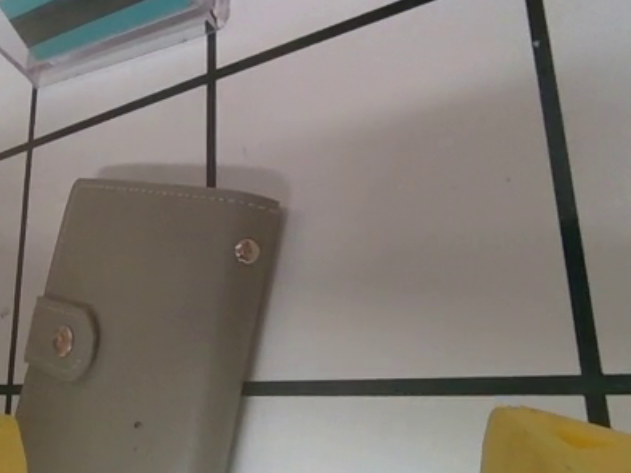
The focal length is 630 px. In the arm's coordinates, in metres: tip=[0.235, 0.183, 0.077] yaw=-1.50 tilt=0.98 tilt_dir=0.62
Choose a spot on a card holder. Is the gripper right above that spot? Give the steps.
Card holder: at (151, 348)
Where the gripper would land: (433, 433)
Error right in the picture ≈ -0.074 m
Error up in the picture ≈ 0.023 m
Picture right, in the arm's axes = (cos(yaw), sin(yaw)) = (cos(-1.50), sin(-1.50)) = (0.071, -0.997)
Picture up, in the arm's axes = (-sin(yaw), cos(yaw)) = (0.997, 0.071)
Move = error right * picture right + error up * picture up = -0.074 * (0.071, -0.997) + 0.023 * (0.997, 0.071) = (0.018, 0.075) m
Goal = tip + move = (0.235, 0.183) + (0.018, 0.075) = (0.253, 0.258) m
Length of the move = sqrt(0.018^2 + 0.075^2) = 0.077 m
Lined up (within 0.02 m)? 0.077 >= 0.02, so no
